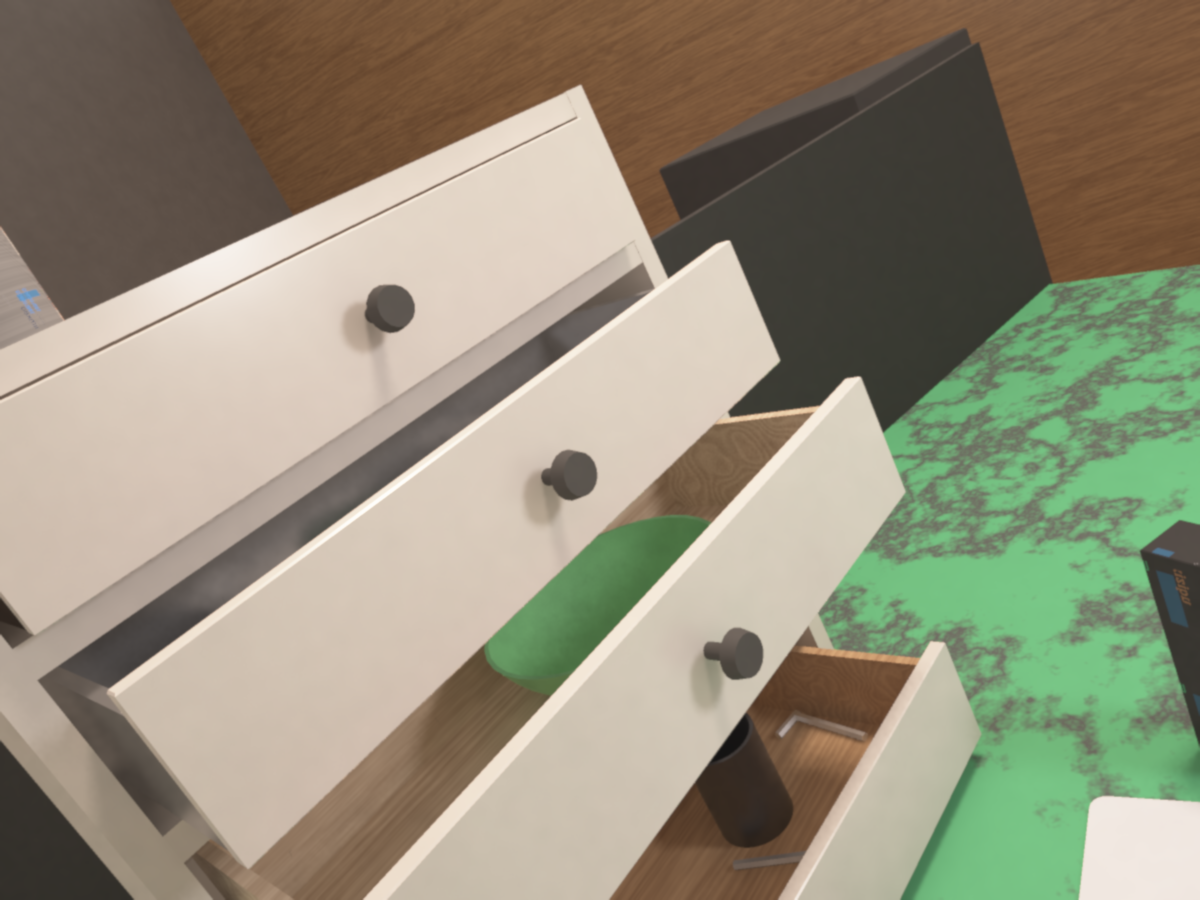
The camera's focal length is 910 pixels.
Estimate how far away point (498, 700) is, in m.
0.647
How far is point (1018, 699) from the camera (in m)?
0.778
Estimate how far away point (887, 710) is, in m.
0.777
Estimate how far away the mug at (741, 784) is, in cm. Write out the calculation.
Actual size: about 6.4 cm
Endpoints: (705, 803), (775, 768)
Size in pixels = sqrt((775 - 705)^2 + (803 - 768)^2) = 78 px
Depth = focal length * actual size / size in pixels = 910 * 6.4 / 78 = 74.7 cm
